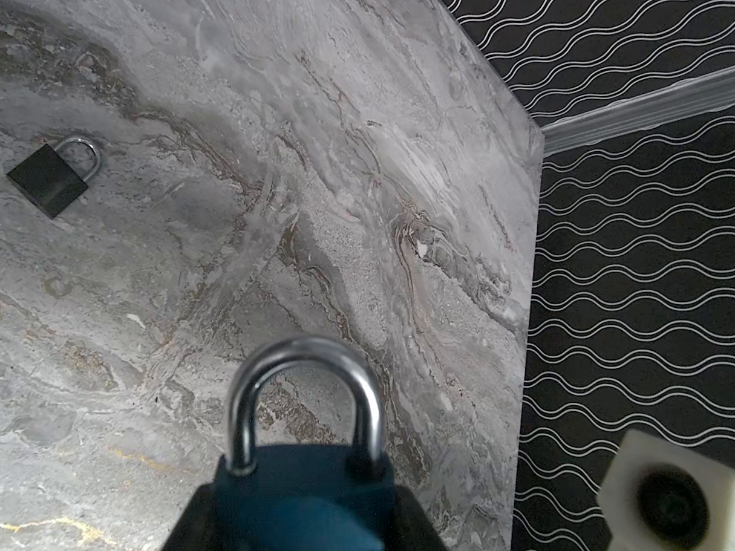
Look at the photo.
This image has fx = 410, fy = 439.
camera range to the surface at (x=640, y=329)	64.2 cm
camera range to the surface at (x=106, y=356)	24.2 cm
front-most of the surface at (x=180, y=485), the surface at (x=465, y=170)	the surface at (x=180, y=485)
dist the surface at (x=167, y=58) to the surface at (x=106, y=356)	20.3 cm
